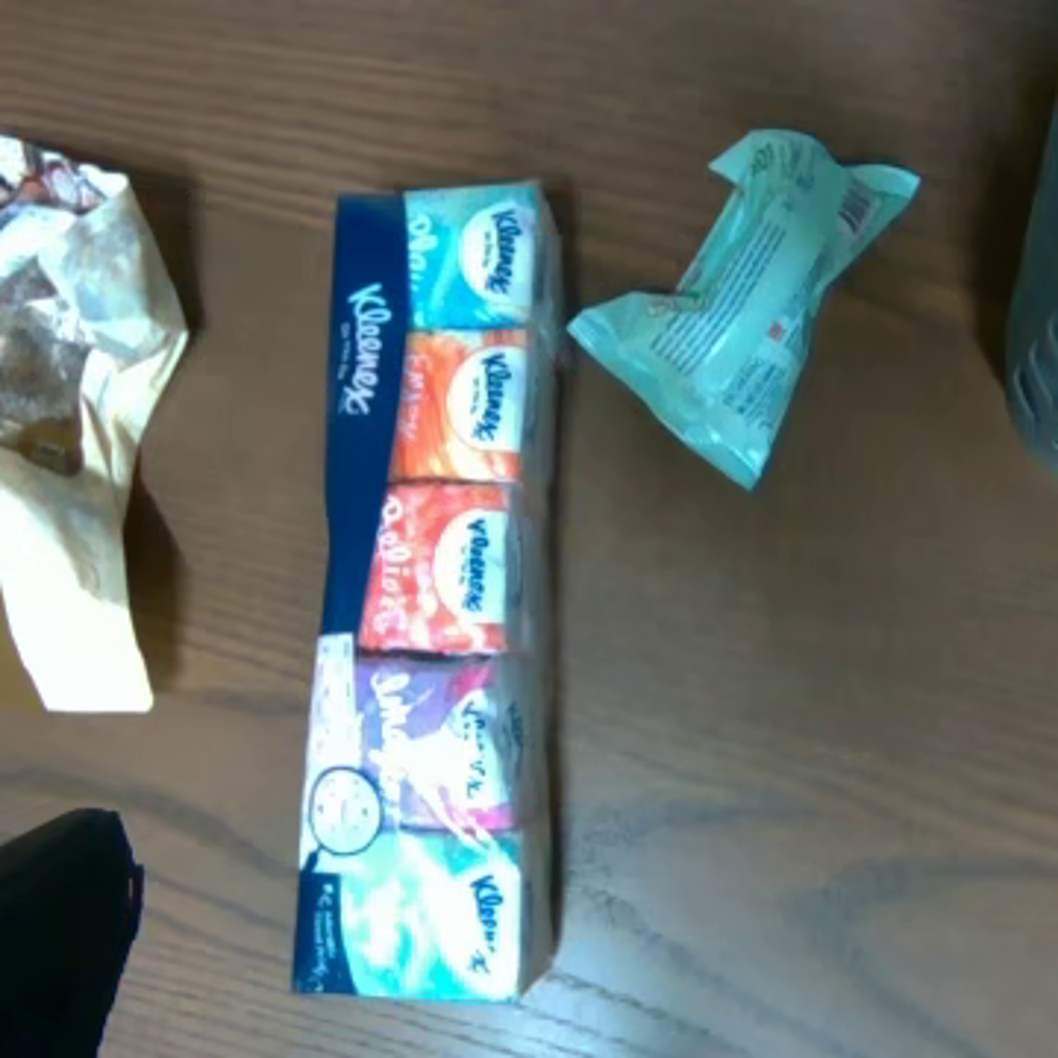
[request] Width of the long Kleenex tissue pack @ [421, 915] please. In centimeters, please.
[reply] 7.4 centimeters
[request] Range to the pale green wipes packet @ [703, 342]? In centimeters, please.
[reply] 33.2 centimeters
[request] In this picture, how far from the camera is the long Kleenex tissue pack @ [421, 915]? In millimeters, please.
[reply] 291 millimeters
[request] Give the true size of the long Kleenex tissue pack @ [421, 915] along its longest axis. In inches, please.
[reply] 10.3 inches
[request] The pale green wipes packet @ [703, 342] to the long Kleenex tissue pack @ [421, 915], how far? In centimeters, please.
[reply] 20.9 centimeters
